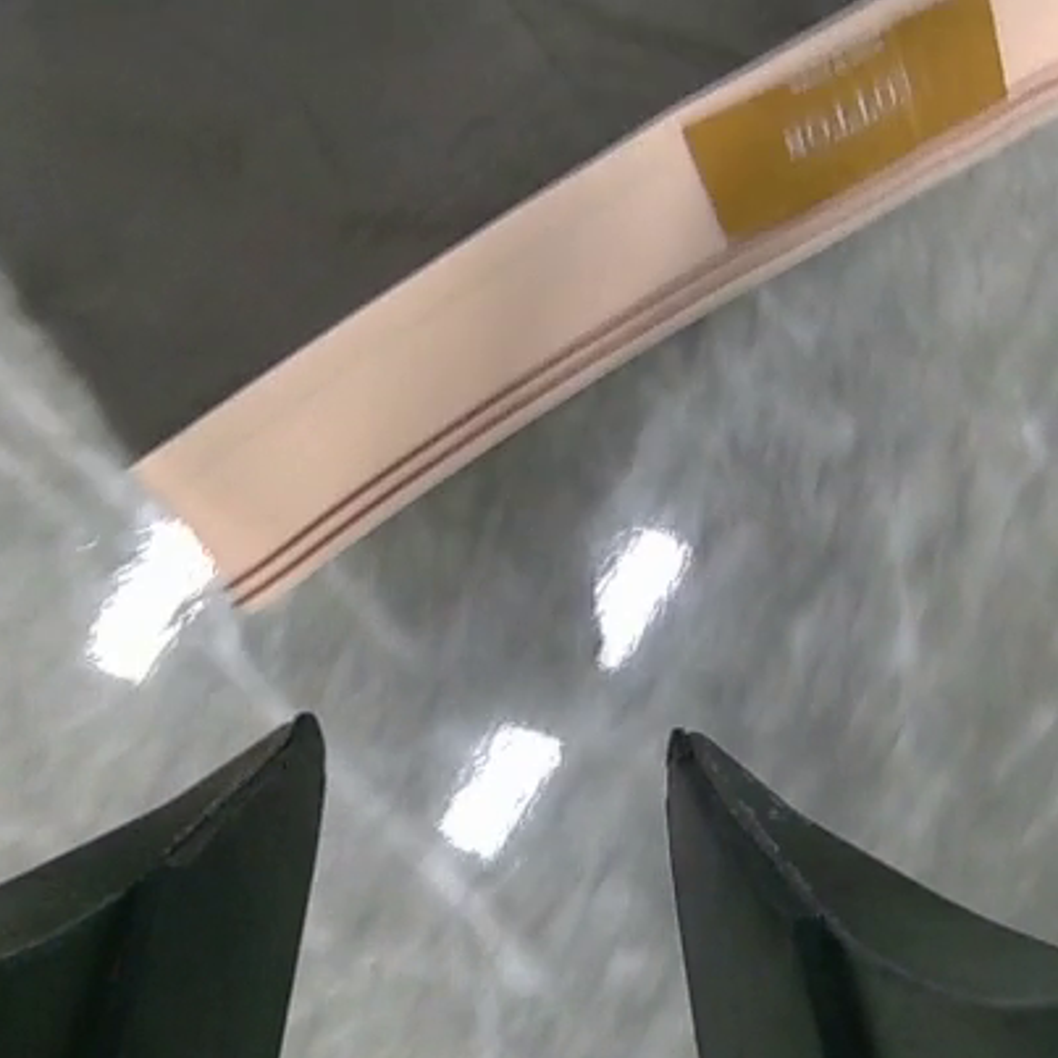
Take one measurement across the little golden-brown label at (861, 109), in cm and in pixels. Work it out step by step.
Physical size ≈ 5.6 cm
Edges: (706, 188), (997, 42)
Size in pixels = √((997 − 706)² + (188 − 42)²) = 326 px
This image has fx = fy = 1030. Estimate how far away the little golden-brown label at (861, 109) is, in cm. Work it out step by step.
Distance from the camera = focal length × physical size ÷ size in pixels = 1030 × 5.6 ÷ 326 = 17.7 cm
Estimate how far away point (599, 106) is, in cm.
19.6
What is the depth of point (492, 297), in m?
0.20
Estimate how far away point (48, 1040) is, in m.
0.07
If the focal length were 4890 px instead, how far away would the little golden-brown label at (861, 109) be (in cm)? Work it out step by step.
Distance from the camera = focal length × physical size ÷ size in pixels = 4890 × 5.6 ÷ 326 = 84.0 cm
